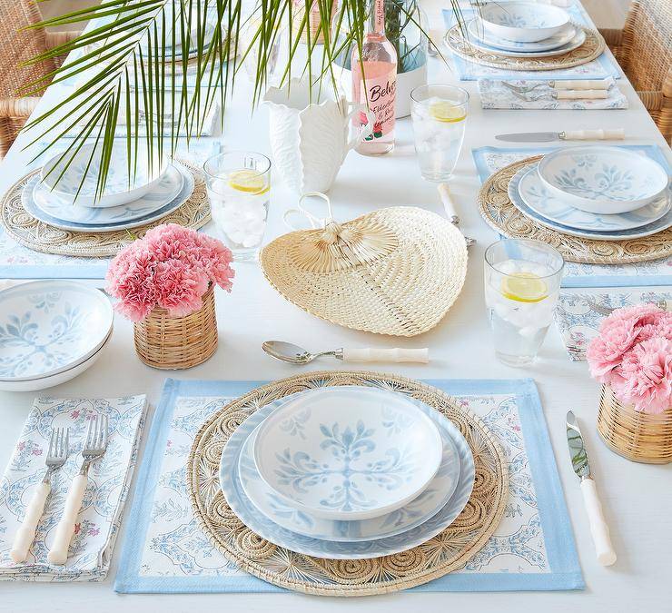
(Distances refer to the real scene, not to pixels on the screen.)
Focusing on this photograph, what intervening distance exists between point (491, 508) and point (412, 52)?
1.00 metres

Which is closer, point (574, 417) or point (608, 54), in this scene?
point (574, 417)

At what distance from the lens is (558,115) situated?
1580mm

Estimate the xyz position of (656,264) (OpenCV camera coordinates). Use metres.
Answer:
(0.44, -0.06, 1.16)

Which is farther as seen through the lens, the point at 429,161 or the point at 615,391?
the point at 429,161

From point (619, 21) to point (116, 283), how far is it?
409 centimetres

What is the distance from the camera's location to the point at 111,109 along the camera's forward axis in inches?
33.7

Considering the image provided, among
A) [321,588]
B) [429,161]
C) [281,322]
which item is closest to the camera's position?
[321,588]

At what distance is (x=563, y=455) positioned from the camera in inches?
34.4

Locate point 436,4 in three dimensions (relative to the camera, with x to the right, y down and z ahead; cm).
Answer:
(25, -74, 206)

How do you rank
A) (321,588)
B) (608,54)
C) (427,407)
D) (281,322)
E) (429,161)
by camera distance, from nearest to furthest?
(321,588)
(427,407)
(281,322)
(429,161)
(608,54)

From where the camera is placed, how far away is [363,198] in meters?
1.34

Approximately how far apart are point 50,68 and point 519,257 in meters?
1.55

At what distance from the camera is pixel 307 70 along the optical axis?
59.0 inches

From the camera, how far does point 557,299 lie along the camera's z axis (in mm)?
960

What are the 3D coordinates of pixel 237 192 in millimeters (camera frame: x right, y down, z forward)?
(-134, -156, 1152)

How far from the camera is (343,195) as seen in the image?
135 centimetres

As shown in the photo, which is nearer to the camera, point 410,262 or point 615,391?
point 615,391

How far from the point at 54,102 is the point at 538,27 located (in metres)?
1.02

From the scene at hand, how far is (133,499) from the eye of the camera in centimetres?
82

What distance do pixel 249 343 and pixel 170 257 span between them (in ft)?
0.53

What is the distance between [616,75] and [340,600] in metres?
1.34

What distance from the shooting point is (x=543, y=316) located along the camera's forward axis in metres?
0.96
